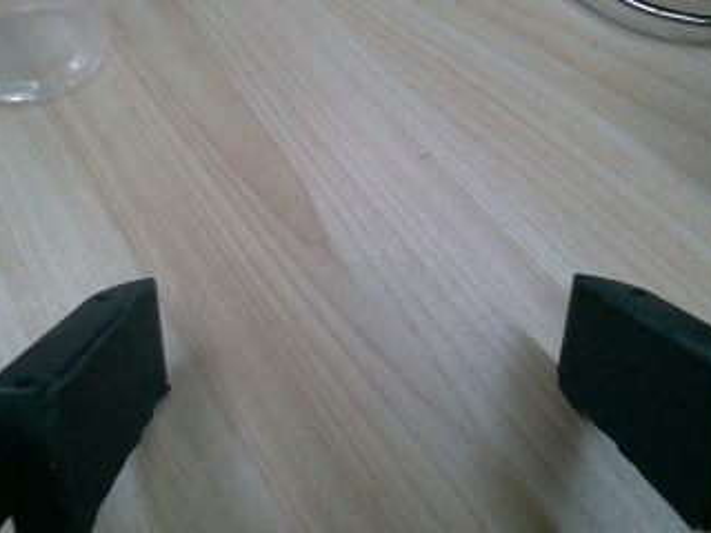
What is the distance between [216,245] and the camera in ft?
0.370

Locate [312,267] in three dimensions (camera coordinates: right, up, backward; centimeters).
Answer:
(-1.0, 0.0, -11.2)

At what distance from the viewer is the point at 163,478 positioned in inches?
3.47

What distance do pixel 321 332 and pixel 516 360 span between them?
0.042 meters

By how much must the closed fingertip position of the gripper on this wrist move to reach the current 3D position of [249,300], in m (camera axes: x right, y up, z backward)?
(-0.024, -0.001, 0.006)

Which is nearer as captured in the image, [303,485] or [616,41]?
[303,485]

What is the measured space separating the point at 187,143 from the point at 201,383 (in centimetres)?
6.6

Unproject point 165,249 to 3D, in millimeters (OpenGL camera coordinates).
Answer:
(-45, 4, -111)

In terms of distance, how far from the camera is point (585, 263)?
0.382 ft

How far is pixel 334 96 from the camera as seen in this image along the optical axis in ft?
0.455

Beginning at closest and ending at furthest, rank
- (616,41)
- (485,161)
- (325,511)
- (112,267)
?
(325,511) → (112,267) → (485,161) → (616,41)

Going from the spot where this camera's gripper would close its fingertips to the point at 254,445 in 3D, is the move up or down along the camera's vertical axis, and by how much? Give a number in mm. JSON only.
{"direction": "down", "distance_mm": 28}

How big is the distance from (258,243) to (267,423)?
4.2cm

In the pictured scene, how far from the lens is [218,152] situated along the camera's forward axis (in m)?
0.126

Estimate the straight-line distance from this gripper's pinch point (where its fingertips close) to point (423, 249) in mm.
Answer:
18

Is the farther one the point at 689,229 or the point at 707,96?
the point at 707,96

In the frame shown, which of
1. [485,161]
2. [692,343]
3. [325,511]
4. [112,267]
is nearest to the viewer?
[692,343]

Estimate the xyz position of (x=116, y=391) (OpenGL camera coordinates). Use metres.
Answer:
(-0.034, -0.018, -0.067)

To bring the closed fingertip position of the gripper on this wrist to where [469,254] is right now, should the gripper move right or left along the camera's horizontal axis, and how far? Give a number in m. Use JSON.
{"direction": "right", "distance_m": 0.026}

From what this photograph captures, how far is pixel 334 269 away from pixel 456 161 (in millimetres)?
46

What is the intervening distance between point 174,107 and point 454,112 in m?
0.079

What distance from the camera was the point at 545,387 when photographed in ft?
0.333

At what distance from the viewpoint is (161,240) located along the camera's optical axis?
4.42 inches

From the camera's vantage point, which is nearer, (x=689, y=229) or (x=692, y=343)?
(x=692, y=343)

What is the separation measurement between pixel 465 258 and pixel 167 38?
0.115 metres

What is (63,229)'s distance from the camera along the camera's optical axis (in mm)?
112

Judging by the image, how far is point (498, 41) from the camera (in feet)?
0.506
